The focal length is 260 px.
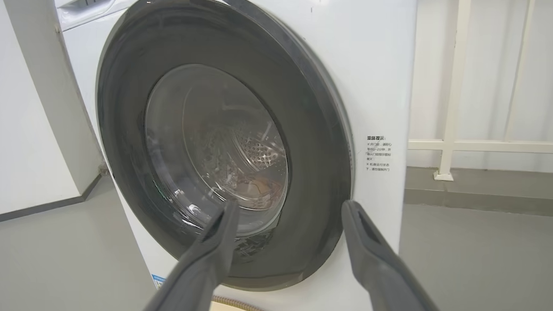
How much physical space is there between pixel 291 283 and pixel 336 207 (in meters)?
0.147

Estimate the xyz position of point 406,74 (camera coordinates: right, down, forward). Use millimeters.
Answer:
(136, -84, 271)

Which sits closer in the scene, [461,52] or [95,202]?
[461,52]

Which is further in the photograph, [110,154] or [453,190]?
[453,190]

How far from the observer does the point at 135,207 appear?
1.673ft

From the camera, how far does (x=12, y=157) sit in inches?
46.74

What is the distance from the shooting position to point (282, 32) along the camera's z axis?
27.9 centimetres

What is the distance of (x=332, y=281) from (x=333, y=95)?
0.282 m

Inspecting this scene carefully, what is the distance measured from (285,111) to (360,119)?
88 mm

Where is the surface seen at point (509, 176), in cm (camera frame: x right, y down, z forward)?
(92.7, 8.4, 99.5)

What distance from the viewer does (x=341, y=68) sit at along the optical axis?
0.968 feet

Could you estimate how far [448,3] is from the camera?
2.578 feet

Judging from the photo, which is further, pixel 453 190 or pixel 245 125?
pixel 453 190

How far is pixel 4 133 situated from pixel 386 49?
1601 mm

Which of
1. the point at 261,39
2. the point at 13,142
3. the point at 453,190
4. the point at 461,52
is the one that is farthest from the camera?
the point at 13,142

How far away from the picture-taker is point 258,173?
0.425 metres

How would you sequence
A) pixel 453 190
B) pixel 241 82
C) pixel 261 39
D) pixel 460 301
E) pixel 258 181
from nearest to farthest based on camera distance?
pixel 261 39 < pixel 241 82 < pixel 258 181 < pixel 460 301 < pixel 453 190

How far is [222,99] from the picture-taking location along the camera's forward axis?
1.282 ft

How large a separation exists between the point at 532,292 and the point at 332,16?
30.48 inches

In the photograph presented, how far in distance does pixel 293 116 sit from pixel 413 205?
0.898m

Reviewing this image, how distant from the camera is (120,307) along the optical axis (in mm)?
691

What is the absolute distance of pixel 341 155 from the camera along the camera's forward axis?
291 millimetres

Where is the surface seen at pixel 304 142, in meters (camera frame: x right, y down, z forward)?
(0.033, -0.016, 0.308)
